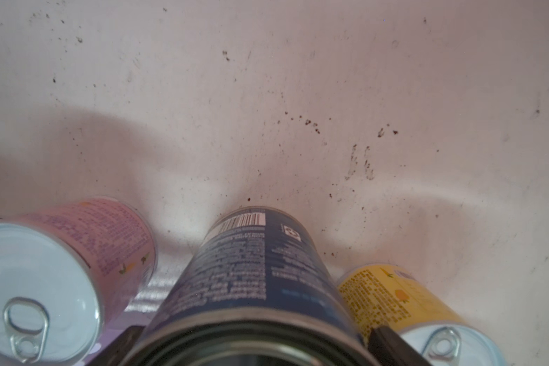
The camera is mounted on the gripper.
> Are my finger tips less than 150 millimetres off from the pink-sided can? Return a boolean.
True
